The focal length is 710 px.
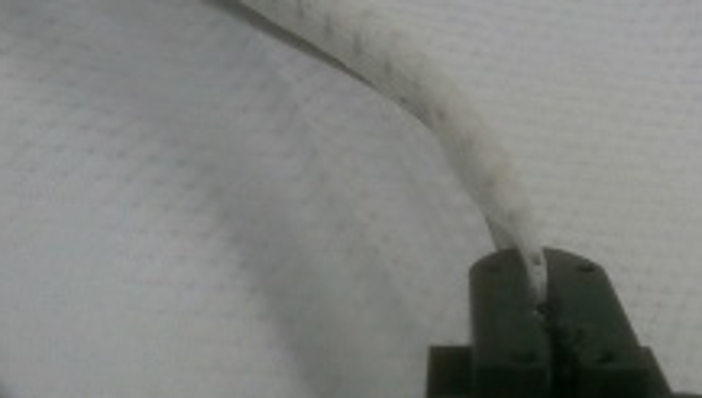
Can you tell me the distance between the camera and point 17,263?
16.6 centimetres

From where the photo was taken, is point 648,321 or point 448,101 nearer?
point 448,101

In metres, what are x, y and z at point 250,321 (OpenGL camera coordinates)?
(-0.022, -0.028, -0.165)

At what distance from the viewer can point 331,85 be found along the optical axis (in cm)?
19.5

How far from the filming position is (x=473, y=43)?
0.21 m

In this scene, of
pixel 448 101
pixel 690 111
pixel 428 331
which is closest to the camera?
pixel 448 101

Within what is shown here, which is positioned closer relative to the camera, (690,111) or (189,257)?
(189,257)

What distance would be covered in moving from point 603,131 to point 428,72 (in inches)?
3.99

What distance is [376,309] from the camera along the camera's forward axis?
0.17 meters

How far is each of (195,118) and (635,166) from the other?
0.12 m

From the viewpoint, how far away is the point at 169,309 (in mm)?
165

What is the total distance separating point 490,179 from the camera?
0.12 meters

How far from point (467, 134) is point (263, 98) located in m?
0.09

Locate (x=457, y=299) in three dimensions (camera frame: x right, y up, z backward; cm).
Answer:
(2.7, -2.5, -17.2)

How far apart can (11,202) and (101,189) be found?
0.02 metres

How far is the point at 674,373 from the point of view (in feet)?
0.56

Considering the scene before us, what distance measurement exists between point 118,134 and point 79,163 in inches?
0.44

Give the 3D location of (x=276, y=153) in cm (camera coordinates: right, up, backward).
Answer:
(-1.8, 1.1, -18.5)

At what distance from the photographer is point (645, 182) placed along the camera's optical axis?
0.20m

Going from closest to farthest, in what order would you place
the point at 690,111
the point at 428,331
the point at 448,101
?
the point at 448,101 → the point at 428,331 → the point at 690,111

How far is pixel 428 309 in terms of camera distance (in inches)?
6.69

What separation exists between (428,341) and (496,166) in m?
0.06

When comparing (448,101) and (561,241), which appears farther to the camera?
(561,241)
